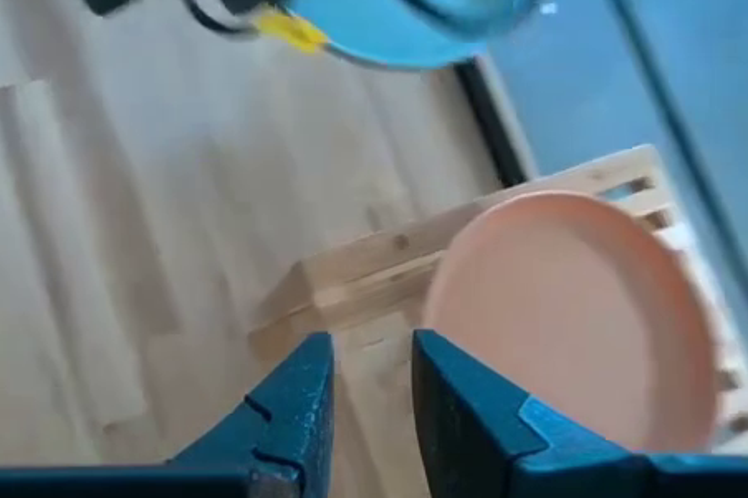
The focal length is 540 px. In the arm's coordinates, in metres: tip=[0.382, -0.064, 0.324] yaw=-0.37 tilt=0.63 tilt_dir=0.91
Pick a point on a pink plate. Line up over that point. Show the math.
Pink plate: at (563, 318)
Where the gripper would land: (251, 381)
Gap right in the picture ≈ 0.167 m
Gap up in the picture ≈ 0.034 m
Picture right, in the arm's axes = (cos(yaw), sin(yaw)) = (cos(-0.37), sin(-0.37)) = (0.932, -0.362)
Picture up, in the arm's axes = (-sin(yaw), cos(yaw)) = (0.362, 0.932)
Move = gap right × picture right + gap up × picture up = 0.167 × (0.932, -0.362) + 0.034 × (0.362, 0.932) = (0.168, -0.029) m
New position = tip + move = (0.382, -0.064) + (0.168, -0.029) = (0.550, -0.093) m
Length of the move = √(0.168² + (-0.029)²) = 0.170 m
Already lined up (within 0.02 m)? 0.170 ≥ 0.02, so no
